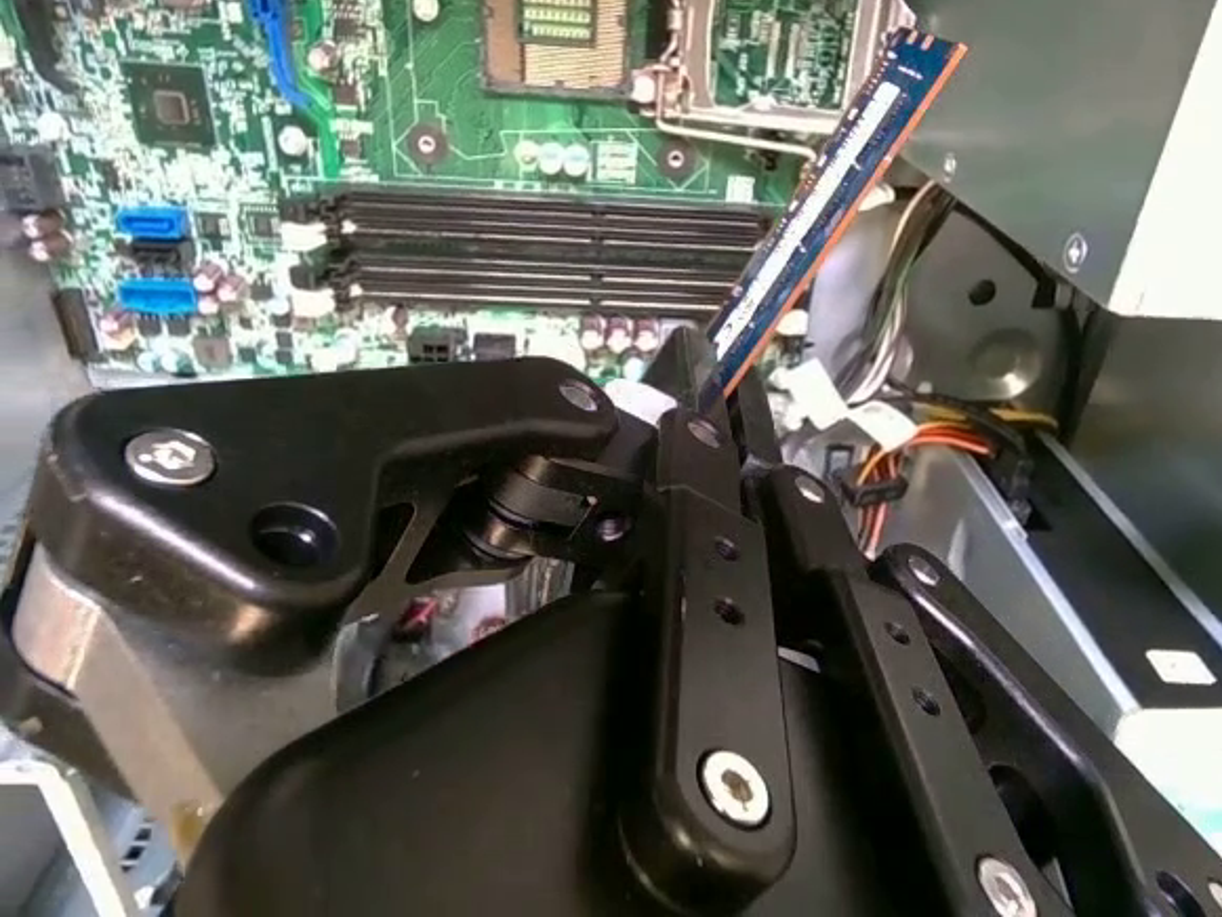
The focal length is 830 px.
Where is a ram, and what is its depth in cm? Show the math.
Pixel: (833, 196)
Edges: (713, 356), (931, 36)
Size in pixels = √((931 - 713)² + (356 - 36)²) = 387 px
True size ≈ 6.3 cm
Depth = focal length × true size / size in pixels = 830 × 6.3 / 387 = 13.5 cm
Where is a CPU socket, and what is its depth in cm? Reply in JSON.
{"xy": [554, 11], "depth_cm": 23.2}
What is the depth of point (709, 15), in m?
0.230
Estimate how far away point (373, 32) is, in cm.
23.2
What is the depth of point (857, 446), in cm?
31.9
